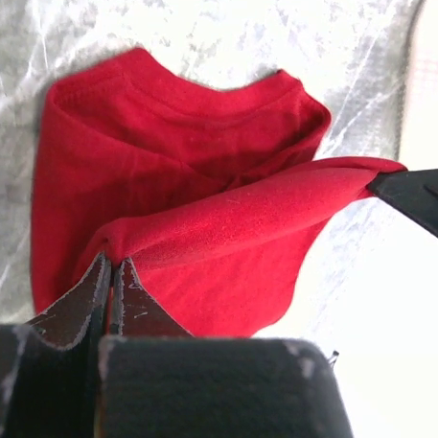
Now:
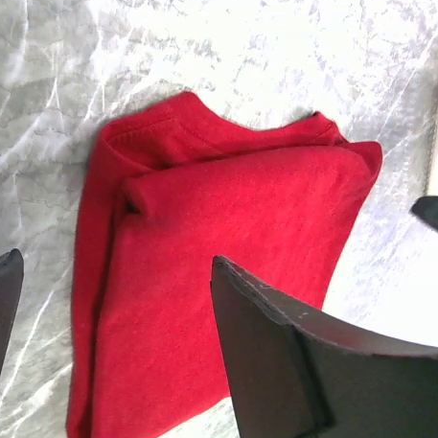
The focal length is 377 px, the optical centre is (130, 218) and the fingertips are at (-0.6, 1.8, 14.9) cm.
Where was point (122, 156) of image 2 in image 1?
[72, 119]
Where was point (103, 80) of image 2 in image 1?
[42, 32]
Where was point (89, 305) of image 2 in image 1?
[50, 278]
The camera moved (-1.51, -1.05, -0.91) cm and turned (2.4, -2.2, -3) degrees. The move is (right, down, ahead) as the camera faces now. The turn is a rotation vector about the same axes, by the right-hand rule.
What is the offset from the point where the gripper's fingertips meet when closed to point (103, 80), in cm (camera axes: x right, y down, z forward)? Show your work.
Same point in image 1: (42, 32)
Lens distortion: small
With the camera's turn undone = (42, 32) rotated by (-2.4, 2.2, 3) degrees = (68, 49)
Shift in x = 68 − 103 = -35 px
Pixels from centre = 68 − 130 = -62 px
Depth = (focal length × move right − pixels from centre × move ahead) ÷ shift = (377 × (-1.51) − (-62) × (-0.91)) ÷ (-35) = (-569.27 − 56.42) ÷ (-35) = -625.69 ÷ (-35) = 17.9 cm
Right of the camera = (x − centre x) × depth ÷ focal length = (103 − 130) × 17.9 ÷ 377 = -1.3 cm
Down from the camera = (y − centre y) × depth ÷ focal length = (80 − 218) × 17.9 ÷ 377 = -6.6 cm
Offset = (right, down, depth) − fingertips = (-1.3, -6.6, 17.9) − (-0.6, 1.8, 14.9) = (-0.7, -8.4, 3.0) cm
Would closing now pinch that exact spot? no
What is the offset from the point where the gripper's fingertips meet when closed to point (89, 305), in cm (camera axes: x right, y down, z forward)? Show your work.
Same point in image 1: (50, 278)
Lens distortion: small
With the camera's turn undone = (50, 278) rotated by (-2.4, 2.2, 3) degrees = (61, 290)
Shift in x = 61 − 89 = -28 px
Pixels from centre = 61 − 130 = -69 px
Depth = (focal length × move right − pixels from centre × move ahead) ÷ shift = (377 × (-1.51) − (-69) × (-0.91)) ÷ (-28) = (-569.27 − 62.79) ÷ (-28) = -632.06 ÷ (-28) = 22.6 cm
Right of the camera = (x − centre x) × depth ÷ focal length = (89 − 130) × 22.6 ÷ 377 = -2.5 cm
Down from the camera = (y − centre y) × depth ÷ focal length = (305 − 218) × 22.6 ÷ 377 = 5.2 cm
Offset = (right, down, depth) − fingertips = (-2.5, 5.2, 22.6) − (-0.6, 1.8, 14.9) = (-1.9, 3.4, 7.7) cm
Would closing now pinch that exact spot? no
